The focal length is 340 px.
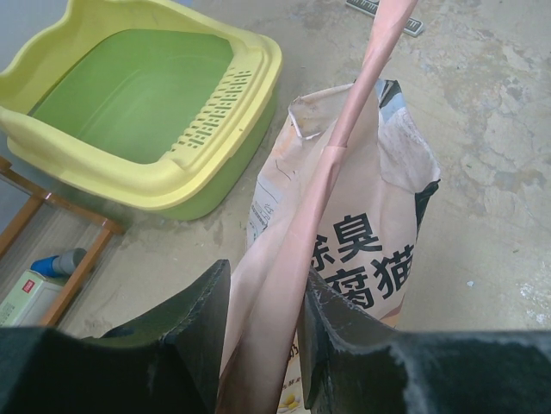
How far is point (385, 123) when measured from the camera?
213 mm

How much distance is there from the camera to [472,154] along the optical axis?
37.7cm

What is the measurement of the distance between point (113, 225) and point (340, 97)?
12.98 inches

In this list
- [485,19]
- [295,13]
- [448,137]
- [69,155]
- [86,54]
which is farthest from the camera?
[295,13]

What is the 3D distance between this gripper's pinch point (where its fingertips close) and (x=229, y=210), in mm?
283

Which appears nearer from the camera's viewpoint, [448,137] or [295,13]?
[448,137]

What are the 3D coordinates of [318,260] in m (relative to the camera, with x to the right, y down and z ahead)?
(0.021, 0.027, 0.182)

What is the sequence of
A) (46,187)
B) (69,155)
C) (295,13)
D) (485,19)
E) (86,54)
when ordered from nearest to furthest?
(69,155), (485,19), (46,187), (86,54), (295,13)

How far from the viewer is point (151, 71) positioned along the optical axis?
577mm

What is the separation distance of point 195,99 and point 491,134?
1.373 ft

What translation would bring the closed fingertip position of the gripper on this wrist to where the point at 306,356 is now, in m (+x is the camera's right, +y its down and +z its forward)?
(0.017, 0.022, -0.042)

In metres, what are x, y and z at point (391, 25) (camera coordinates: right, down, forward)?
(0.035, -0.058, 0.104)

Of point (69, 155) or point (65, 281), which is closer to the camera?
point (69, 155)

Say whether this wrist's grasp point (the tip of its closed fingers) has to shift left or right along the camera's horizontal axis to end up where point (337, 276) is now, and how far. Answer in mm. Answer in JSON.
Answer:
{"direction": "right", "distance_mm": 40}

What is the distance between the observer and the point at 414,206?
17.3cm

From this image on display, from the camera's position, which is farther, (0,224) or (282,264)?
(0,224)

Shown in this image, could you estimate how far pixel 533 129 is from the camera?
373 mm

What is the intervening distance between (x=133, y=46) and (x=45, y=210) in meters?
0.301

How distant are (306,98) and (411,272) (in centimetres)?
21.1

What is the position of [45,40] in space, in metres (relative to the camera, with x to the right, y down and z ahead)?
(-0.330, -0.238, 0.466)

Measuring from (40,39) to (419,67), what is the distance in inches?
20.68

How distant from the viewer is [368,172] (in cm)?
17.4

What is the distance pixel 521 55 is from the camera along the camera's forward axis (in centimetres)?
42.4

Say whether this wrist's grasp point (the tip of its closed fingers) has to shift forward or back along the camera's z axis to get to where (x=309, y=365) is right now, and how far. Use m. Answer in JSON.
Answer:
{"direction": "back", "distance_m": 0.050}

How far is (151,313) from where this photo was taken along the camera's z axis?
0.290 ft

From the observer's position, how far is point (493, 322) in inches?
11.71

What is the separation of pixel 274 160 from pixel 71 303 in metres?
0.353
